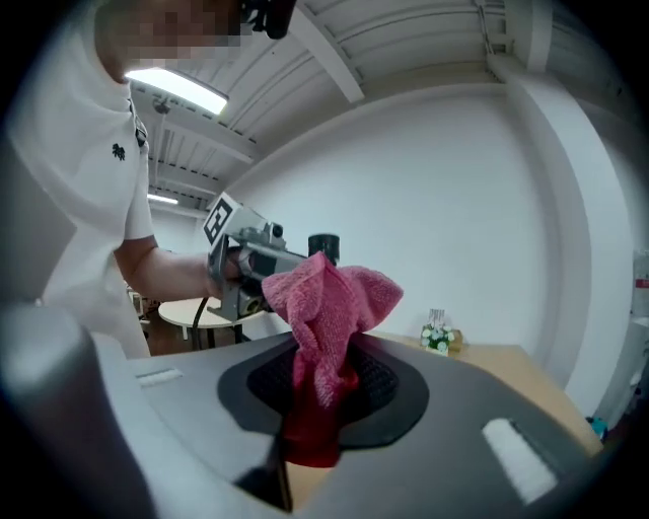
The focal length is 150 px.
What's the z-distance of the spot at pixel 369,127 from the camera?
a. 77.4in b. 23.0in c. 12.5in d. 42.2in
d
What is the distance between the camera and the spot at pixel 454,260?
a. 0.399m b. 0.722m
b
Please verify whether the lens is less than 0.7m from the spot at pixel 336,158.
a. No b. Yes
a
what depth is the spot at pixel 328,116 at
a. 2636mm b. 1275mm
b
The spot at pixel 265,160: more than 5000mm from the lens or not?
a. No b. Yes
a
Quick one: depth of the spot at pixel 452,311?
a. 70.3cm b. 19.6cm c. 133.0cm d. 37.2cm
a
